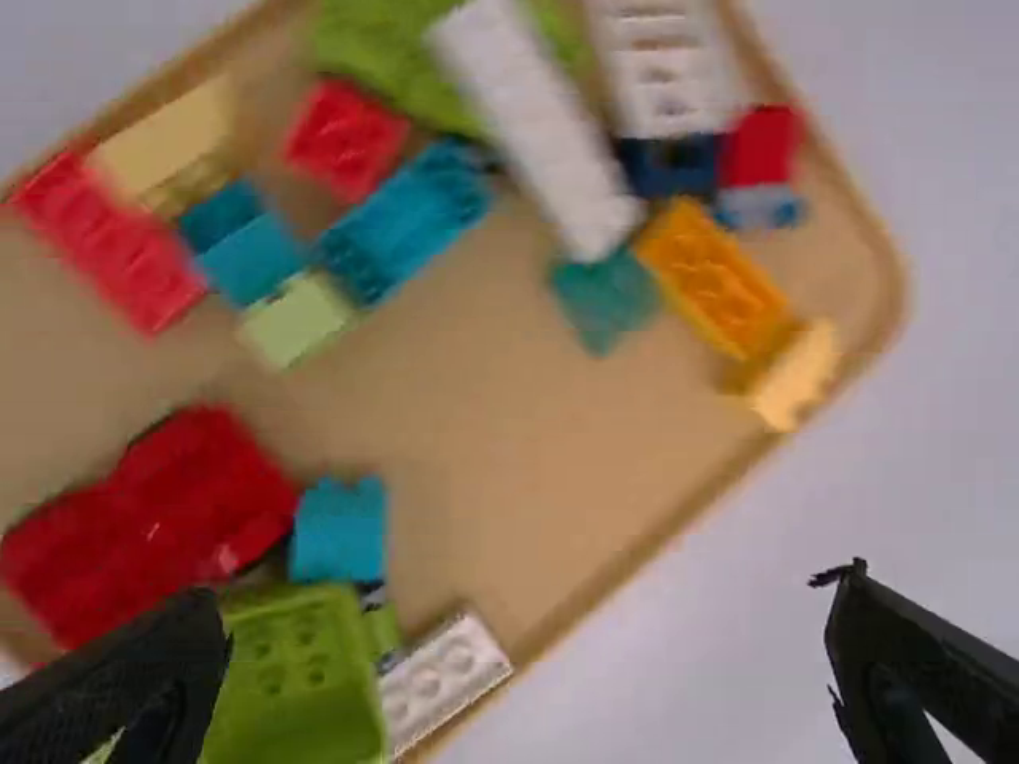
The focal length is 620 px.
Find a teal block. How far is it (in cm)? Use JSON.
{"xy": [607, 298], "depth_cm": 25.6}
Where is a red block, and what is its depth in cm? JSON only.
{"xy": [193, 505], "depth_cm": 22.0}
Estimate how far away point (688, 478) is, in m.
0.279
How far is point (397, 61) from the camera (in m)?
0.224
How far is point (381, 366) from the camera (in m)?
0.254
